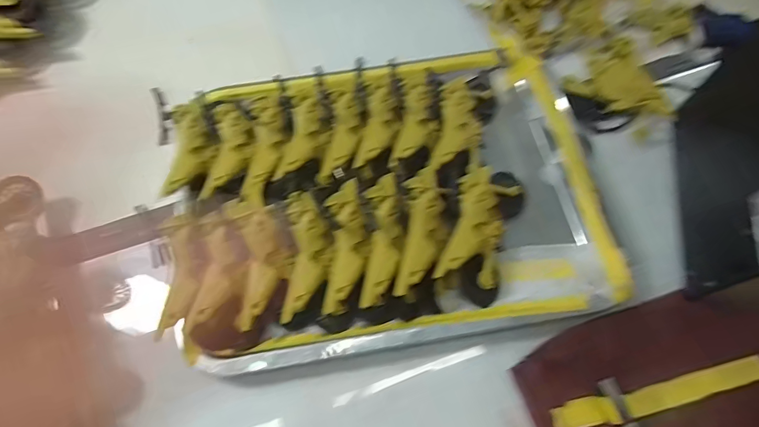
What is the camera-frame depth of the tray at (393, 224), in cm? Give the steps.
Opposite edges: (157, 331), (620, 250)
True span parallel to the image plane: about 38.5 cm
Apparent span = sqrt((620 - 157)^2 + (331 - 250)^2) = 470 px
Focal length: about 420 px
Distance from the camera = focal length * true span / apparent span = 420 * 38.5 / 470 = 34.4 cm
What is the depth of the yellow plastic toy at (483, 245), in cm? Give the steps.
Opposite edges: (508, 172), (471, 303)
True span parallel to the image plane: about 11.1 cm
Apparent span = sqrt((508 - 471)^2 + (303 - 172)^2) = 136 px
Distance from the camera = focal length * true span / apparent span = 420 * 11.1 / 136 = 34.3 cm
